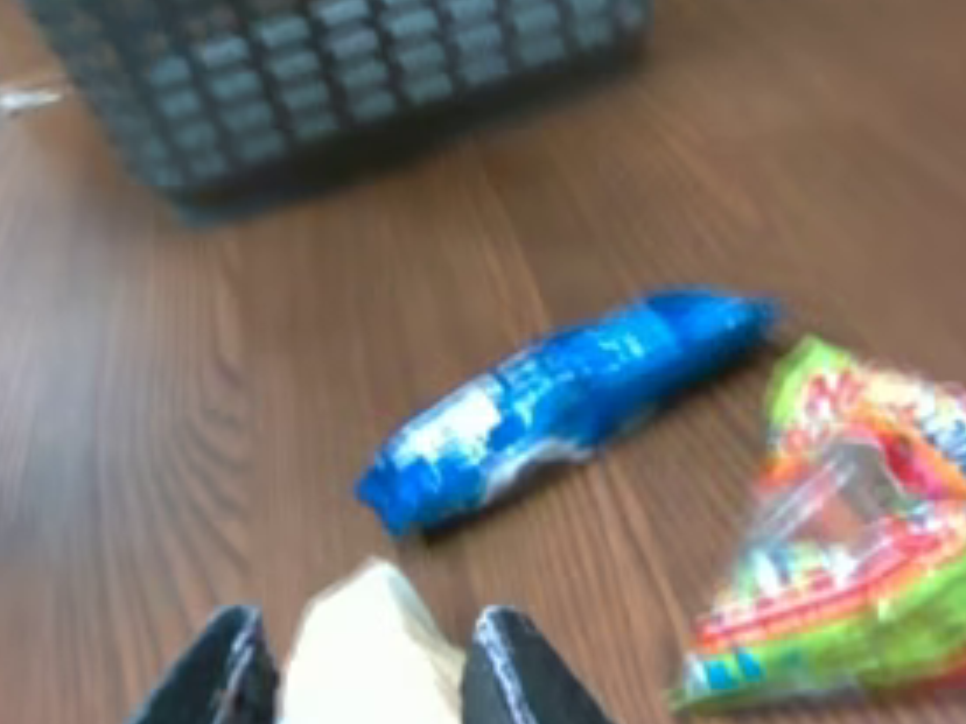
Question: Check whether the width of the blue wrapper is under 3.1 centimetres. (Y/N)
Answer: N

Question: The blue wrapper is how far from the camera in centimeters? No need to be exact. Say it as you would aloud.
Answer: forty-seven centimetres

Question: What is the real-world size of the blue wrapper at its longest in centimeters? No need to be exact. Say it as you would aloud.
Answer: eighteen centimetres

